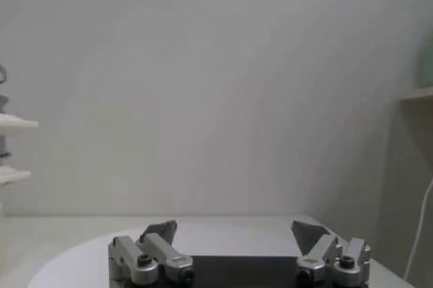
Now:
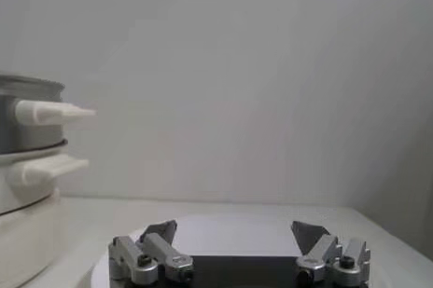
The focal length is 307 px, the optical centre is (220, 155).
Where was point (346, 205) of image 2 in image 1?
[303, 213]
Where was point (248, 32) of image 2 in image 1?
[202, 48]
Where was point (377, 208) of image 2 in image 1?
[332, 214]
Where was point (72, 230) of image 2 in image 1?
[18, 247]
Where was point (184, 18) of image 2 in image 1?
[139, 34]
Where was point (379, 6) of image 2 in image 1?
[323, 25]
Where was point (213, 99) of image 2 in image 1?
[169, 112]
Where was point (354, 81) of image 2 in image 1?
[303, 94]
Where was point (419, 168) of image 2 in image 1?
[368, 175]
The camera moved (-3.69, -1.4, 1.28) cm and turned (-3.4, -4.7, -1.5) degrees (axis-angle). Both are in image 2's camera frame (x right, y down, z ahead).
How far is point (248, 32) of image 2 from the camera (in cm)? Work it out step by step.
In image 1: (202, 48)
Lens distortion: small
Without the rotation = (202, 48) rotated by (3.4, 4.7, 1.5) degrees = (230, 27)
Parallax in x = 230 - 248 = -18 px
Pixels from centre = 230 - 220 = 10 px
Depth = (focal length × move right - pixels from centre × move ahead) / parallax = (307 × (-3.69) - 10 × 1.28) / (-18) = (-1132.83 - 12.8) / (-18) = -1145.63 / (-18) = 63.6 cm
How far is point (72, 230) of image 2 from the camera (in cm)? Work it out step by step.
In image 1: (18, 247)
Lens distortion: small
Without the rotation = (18, 247) rotated by (3.4, 4.7, 1.5) degrees = (53, 219)
Parallax in x = 53 - 72 = -19 px
Pixels from centre = 53 - 220 = -167 px
Depth = (focal length × move right - pixels from centre × move ahead) / parallax = (307 × (-3.69) - (-167) × 1.28) / (-19) = (-1132.83 - (-213.76)) / (-19) = -919.07 / (-19) = 48.4 cm
